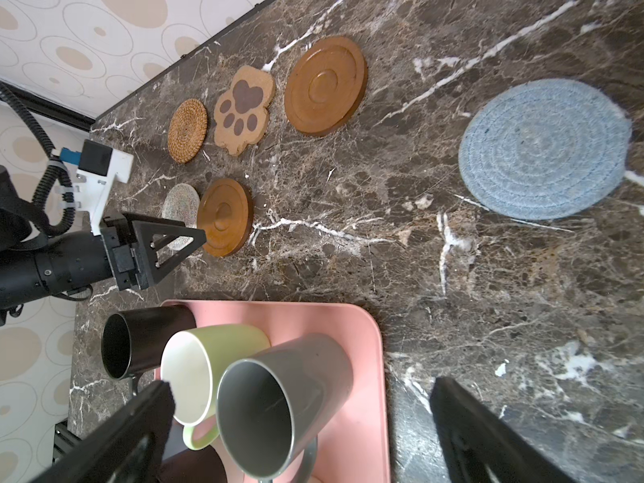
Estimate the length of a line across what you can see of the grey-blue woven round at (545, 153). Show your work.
Real size ≈ 10.8 cm
Endpoints: (545, 79), (545, 219)
Apparent size = 219 − 79 = 140 px
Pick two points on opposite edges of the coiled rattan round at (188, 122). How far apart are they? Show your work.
Real size ≈ 10.8 cm
Endpoints: (182, 163), (192, 98)
Apparent size = √((192 − 182)² + (163 − 98)²) = 66 px
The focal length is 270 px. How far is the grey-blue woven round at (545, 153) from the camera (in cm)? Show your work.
Depth = focal length × real size / apparent size = 270 × 10.8 / 140 = 20.8 cm
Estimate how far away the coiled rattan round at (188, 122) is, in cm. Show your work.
Depth = focal length × real size / apparent size = 270 × 10.8 / 66 = 44.2 cm
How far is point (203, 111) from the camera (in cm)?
45.3
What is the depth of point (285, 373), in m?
0.204
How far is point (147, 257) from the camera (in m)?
0.282
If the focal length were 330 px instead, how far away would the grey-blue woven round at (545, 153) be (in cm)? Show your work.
Depth = focal length × real size / apparent size = 330 × 10.8 / 140 = 25.5 cm
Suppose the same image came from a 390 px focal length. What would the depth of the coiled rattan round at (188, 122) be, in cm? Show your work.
Depth = focal length × real size / apparent size = 390 × 10.8 / 66 = 63.8 cm
